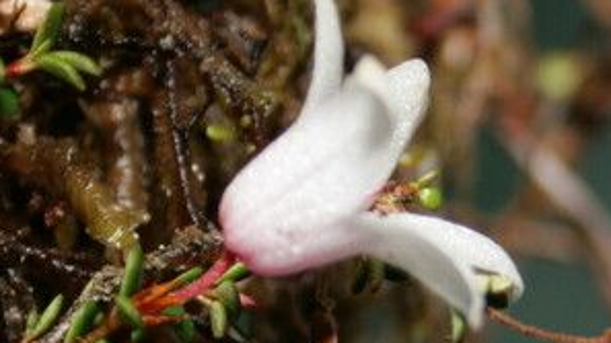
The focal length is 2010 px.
What's the depth of the flower petal at x=309, y=185 in this frame, in inches? Number only.
Answer: 4.2
Which is nearer to the camera, would you say: the point at x=317, y=196 or the point at x=147, y=93?
Answer: point at x=317, y=196
What is the depth value of the white flower at x=350, y=177, in inches? Number only.
Answer: 4.2
If I'm looking through this camera, how far away is the point at x=200, y=62, in inches? Number only.
Answer: 4.9
How far does the point at x=173, y=122 lie from the point of view of this shot, in inches? Number only.
Answer: 4.9
Quick check: how far is the point at x=200, y=62 from the flower petal at x=309, y=185, in inches? Number only.
Answer: 0.9
